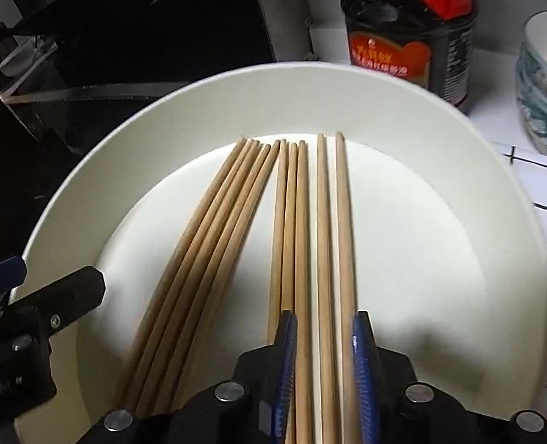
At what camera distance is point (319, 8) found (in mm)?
325

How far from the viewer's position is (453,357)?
0.151 m

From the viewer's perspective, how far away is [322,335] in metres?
0.174

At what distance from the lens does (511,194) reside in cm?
13.3

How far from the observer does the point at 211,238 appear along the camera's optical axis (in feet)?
0.741

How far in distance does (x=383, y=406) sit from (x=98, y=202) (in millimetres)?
239

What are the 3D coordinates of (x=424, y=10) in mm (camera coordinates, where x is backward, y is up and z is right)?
(-187, 139, 91)

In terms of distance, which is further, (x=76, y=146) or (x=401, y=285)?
(x=76, y=146)

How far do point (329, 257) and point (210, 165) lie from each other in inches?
4.80

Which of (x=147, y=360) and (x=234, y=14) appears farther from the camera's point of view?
(x=234, y=14)

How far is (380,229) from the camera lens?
20.2 centimetres

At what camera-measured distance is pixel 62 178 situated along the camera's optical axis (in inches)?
12.52

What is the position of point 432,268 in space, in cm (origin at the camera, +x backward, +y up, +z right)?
(-17.9, -2.5, 8.5)

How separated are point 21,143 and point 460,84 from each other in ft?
1.204

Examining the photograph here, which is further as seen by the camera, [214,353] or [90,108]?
[90,108]

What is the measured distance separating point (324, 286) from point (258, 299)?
0.038 meters

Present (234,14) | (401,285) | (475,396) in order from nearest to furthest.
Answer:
(475,396)
(401,285)
(234,14)

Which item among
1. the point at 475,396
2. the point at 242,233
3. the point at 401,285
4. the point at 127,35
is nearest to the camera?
the point at 475,396

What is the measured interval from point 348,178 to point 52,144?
0.315 m

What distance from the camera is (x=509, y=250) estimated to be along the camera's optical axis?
137 millimetres

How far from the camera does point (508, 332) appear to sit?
0.127 metres

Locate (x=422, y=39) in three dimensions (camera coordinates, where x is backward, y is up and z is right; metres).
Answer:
(-0.197, 0.120, 0.092)

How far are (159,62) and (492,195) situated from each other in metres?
0.374
